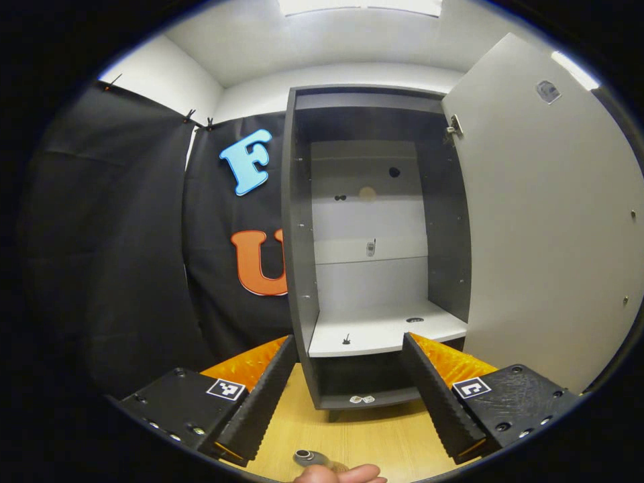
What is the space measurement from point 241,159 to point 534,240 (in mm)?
1041

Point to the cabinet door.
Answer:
(549, 221)

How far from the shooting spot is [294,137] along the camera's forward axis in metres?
0.387

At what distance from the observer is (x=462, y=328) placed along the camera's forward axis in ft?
1.135

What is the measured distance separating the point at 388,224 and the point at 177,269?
33.60 inches

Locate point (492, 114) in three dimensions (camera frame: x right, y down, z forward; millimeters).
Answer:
(274, -251, 211)

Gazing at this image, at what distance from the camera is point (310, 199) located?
0.621 meters

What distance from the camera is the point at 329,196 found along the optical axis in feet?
2.090

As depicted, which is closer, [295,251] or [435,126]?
[295,251]

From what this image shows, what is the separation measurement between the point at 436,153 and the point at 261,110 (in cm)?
93.5

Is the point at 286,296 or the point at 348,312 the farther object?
the point at 286,296

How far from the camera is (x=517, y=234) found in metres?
0.217

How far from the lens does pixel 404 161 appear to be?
0.623 m

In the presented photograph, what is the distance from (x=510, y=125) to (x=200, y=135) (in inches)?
48.92

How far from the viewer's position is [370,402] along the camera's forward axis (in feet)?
1.168

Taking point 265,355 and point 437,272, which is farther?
point 437,272

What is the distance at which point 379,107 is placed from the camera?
0.383m

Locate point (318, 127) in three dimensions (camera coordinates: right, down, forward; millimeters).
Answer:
(-21, -351, 507)
